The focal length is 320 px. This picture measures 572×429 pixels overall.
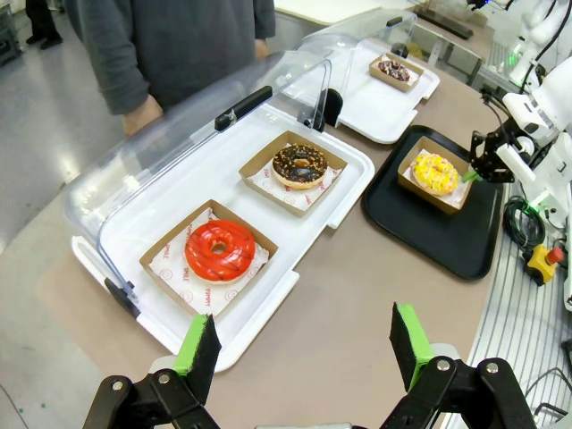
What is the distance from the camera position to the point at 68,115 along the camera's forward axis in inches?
71.03

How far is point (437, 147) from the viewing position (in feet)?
2.12

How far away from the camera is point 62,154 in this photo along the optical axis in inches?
63.36

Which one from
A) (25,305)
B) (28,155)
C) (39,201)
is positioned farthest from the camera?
(28,155)

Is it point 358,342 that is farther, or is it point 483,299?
point 483,299

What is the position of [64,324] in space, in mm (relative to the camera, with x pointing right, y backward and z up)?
(-316, -370, -151)

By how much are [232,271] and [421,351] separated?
33.8 centimetres

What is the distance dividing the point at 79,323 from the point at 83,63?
2785mm

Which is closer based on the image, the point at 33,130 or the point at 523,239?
the point at 523,239

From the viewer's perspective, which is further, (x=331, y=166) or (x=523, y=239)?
(x=523, y=239)

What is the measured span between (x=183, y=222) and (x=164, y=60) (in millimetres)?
343

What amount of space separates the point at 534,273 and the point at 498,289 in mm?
139

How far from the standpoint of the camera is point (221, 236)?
0.44 m

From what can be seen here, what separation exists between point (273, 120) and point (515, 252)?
0.70m

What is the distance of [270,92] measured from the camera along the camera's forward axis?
36.3cm

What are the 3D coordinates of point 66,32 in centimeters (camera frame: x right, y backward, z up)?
(-247.4, -260.7, 210.8)

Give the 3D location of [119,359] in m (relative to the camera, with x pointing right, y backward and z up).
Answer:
(-0.219, -0.359, -0.184)

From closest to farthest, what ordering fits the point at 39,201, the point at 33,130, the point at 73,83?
1. the point at 39,201
2. the point at 33,130
3. the point at 73,83

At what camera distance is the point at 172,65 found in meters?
0.57

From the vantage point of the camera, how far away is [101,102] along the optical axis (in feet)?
6.22

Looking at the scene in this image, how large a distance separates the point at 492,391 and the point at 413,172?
1.813 ft

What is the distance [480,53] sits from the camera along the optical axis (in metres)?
1.20

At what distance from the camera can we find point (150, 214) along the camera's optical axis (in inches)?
18.88
